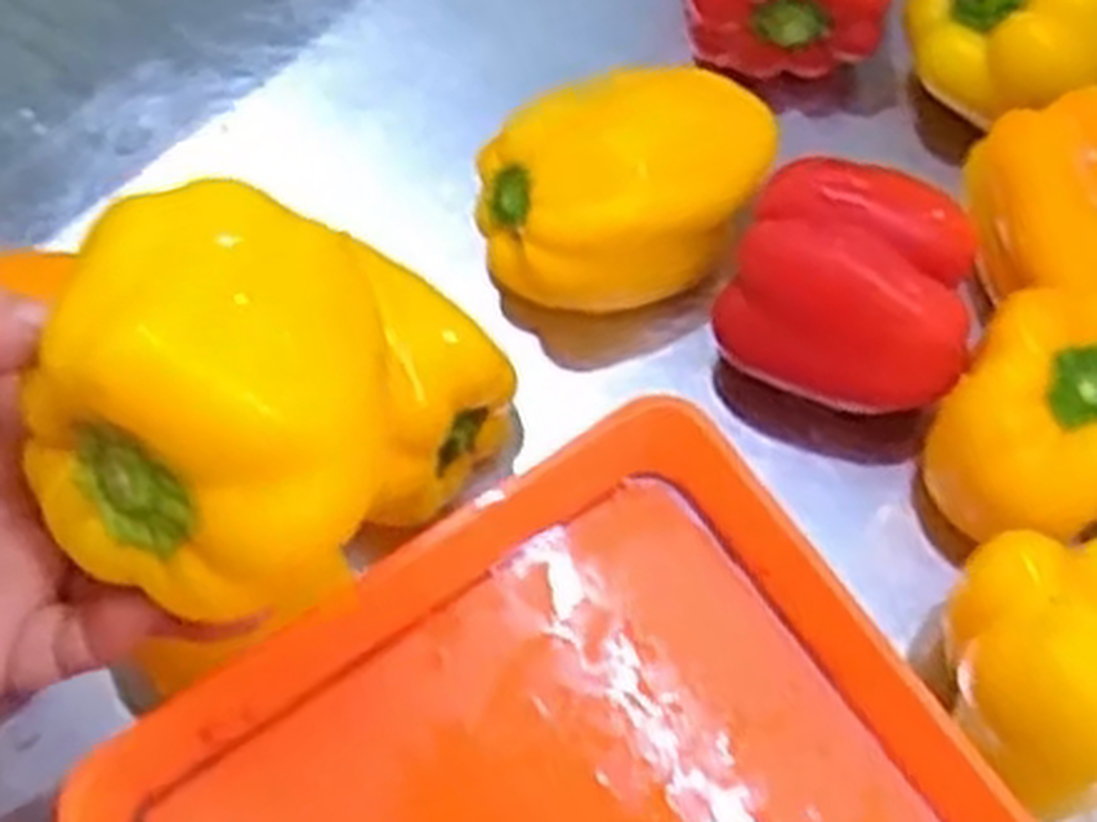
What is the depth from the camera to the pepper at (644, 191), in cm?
53.1
